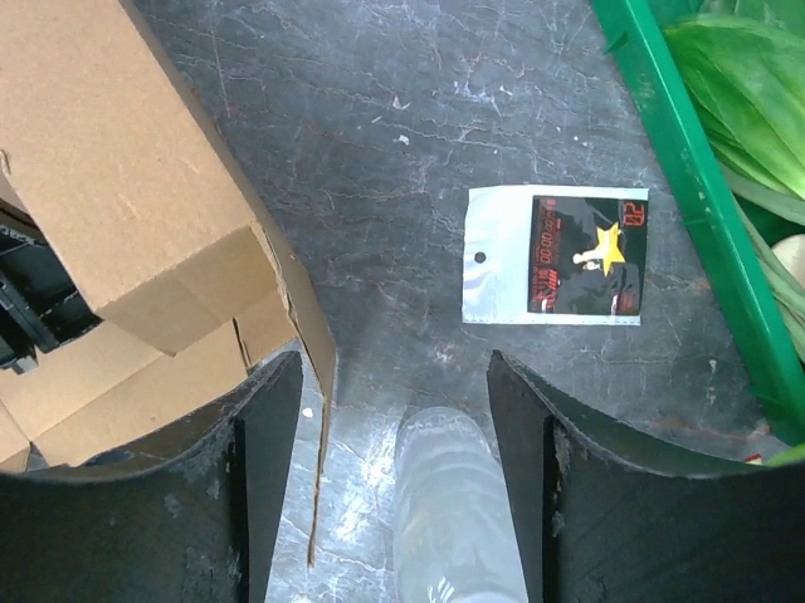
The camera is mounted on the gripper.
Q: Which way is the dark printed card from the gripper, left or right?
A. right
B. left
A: A
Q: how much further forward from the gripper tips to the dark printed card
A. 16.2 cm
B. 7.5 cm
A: A
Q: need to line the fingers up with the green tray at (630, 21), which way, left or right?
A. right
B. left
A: A
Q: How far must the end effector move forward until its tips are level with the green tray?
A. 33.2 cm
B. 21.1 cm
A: B
